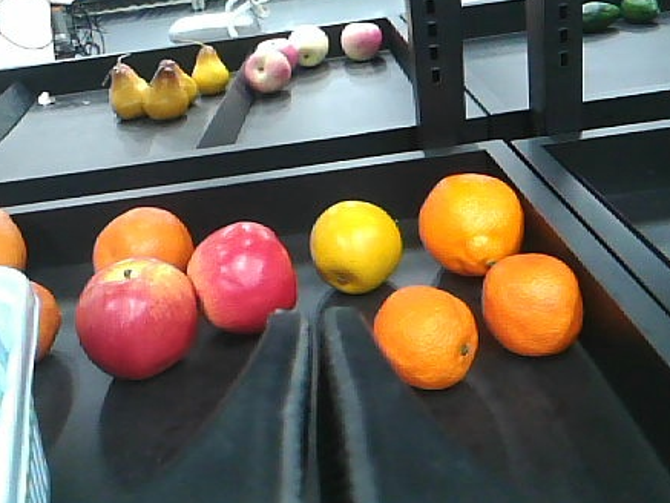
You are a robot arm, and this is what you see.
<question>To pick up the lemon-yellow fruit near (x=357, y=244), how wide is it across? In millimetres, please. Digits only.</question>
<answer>80</answer>
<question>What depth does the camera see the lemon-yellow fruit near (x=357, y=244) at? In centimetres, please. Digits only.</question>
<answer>64.3</answer>
